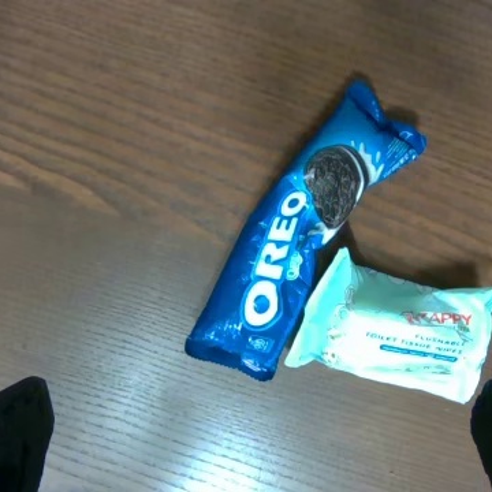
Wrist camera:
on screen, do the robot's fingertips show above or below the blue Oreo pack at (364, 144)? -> Below
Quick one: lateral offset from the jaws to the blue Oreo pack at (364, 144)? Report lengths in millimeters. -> Right: 61 millimeters
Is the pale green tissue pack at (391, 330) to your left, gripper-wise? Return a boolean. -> False
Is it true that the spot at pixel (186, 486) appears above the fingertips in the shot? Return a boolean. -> False
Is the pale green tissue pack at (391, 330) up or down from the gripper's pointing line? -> Down
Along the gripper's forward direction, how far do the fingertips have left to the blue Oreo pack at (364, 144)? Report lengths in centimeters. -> 19.2 centimeters
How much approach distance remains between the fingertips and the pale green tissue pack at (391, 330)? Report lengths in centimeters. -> 14.2 centimeters
